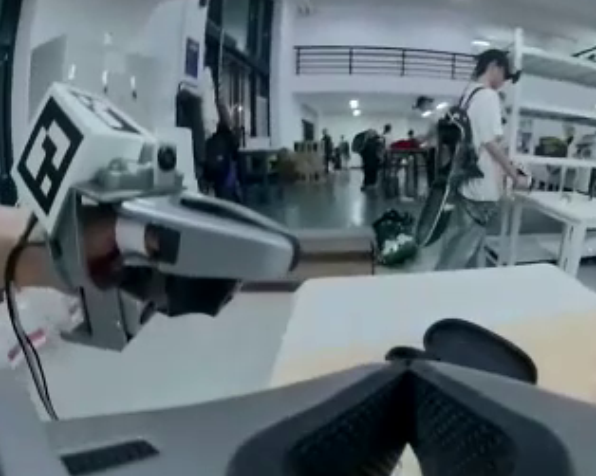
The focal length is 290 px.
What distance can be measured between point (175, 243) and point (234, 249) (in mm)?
37

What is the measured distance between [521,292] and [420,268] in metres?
2.193

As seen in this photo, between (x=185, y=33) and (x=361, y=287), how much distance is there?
13.014 ft

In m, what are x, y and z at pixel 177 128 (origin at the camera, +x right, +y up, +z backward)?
(-1.181, 0.995, -2.732)

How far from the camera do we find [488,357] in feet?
0.974

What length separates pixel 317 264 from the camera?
8.401 ft

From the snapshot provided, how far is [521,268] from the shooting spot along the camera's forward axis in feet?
1.730

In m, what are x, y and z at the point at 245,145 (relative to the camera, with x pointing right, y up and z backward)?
(-0.757, 1.255, -4.039)

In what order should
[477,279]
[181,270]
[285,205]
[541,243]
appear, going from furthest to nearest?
[285,205]
[541,243]
[477,279]
[181,270]

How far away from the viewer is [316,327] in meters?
0.485

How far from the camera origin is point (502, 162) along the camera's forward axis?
4.109ft

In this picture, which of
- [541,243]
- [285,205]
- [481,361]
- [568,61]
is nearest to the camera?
[481,361]

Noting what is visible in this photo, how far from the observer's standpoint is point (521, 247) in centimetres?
204.2

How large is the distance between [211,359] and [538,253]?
8.677 feet

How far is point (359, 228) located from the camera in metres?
2.934

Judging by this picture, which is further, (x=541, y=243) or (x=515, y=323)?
(x=541, y=243)

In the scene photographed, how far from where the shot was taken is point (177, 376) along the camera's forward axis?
1675 mm

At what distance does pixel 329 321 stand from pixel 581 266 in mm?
2832

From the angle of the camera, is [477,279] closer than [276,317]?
Yes

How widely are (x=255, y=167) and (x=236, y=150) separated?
62.8 centimetres

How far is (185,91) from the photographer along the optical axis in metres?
2.986

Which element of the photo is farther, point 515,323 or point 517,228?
point 517,228

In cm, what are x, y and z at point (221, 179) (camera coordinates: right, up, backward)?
(-92.2, 67.6, -353.2)
